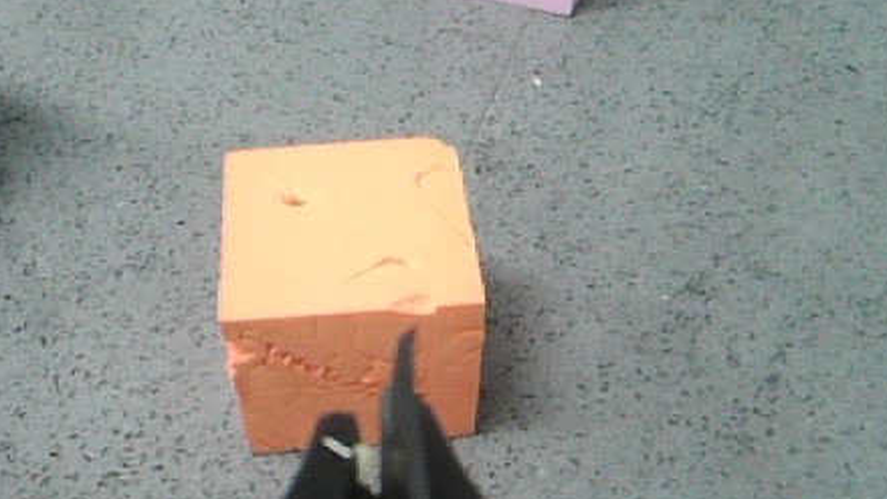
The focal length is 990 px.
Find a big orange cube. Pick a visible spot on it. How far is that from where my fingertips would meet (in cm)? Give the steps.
Where the fingertips would meet: at (384, 486), depth ≈ 11.7 cm
Big orange cube: at (350, 251), depth ≈ 24.3 cm
Ahead = object depth − fingertip depth = 24.3 − 11.7 = 12.6 cm
Right of the fingertips ≈ -0.5 cm
Down from the fingertips ≈ -2.3 cm
Total distance = √(ahead² + right² + down²) = √(12.6² + (-0.5)² + (-2.3)²) = 12.8 cm
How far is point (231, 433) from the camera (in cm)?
27.7
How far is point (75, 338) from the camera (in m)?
0.302
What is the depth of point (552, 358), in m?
0.291
